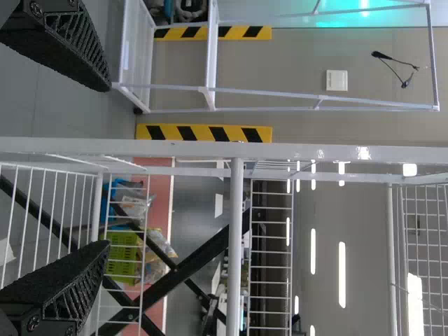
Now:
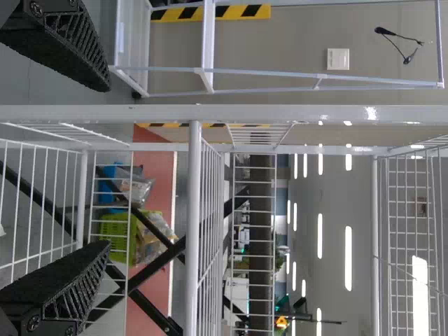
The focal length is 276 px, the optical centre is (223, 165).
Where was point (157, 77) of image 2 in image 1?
[159, 94]
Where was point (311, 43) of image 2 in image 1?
[311, 64]
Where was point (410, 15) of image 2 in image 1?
[405, 41]
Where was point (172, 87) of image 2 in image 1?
[173, 103]
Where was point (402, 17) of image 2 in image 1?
[397, 42]
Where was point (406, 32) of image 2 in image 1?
[401, 56]
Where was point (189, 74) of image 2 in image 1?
[191, 92]
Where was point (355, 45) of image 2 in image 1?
[353, 67]
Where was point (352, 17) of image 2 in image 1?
[350, 41]
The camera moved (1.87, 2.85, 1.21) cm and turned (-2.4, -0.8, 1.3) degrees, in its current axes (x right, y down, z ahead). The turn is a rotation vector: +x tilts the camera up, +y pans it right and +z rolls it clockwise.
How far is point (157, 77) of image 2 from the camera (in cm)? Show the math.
In image 1: (159, 94)
Lens distortion: small
With the camera's turn undone = (159, 94) rotated by (2.4, 0.8, -1.3) degrees = (161, 83)
Shift in y = 83 - 77 = 6 px, too small to triangulate
Depth ≈ 163.7 cm
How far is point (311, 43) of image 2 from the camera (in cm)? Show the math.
In image 1: (311, 64)
Lens distortion: small
With the camera's turn undone = (311, 64) rotated by (2.4, 0.8, -1.3) degrees = (314, 48)
Shift in y = 48 - 43 = 5 px, too small to triangulate
Depth ≈ 154.1 cm
